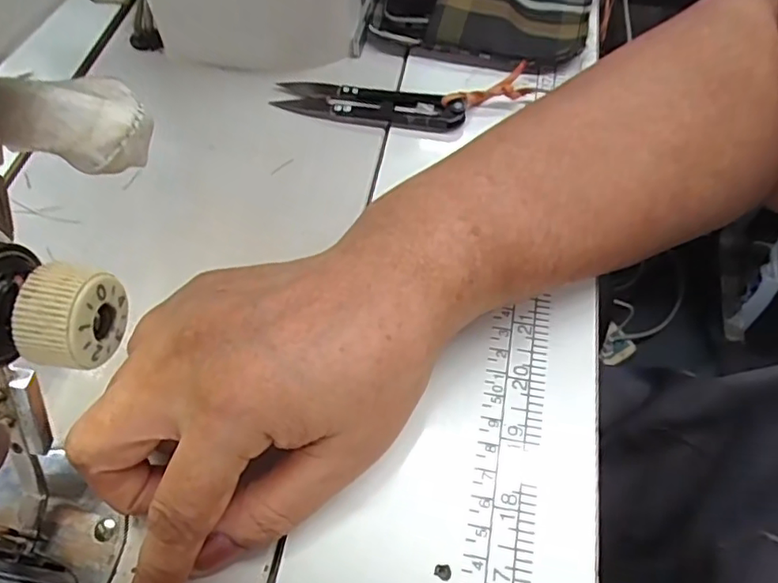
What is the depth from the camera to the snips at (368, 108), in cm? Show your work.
Edges: (270, 101), (464, 122)
Real span parallel to the image plane ≈ 10.3 cm
Span in pixels = sqrt((464 - 270)^2 + (122 - 101)^2) = 195 px
Focal length ≈ 600 px
Depth = focal length * real span / span in pixels = 600 * 10.3 / 195 = 31.7 cm
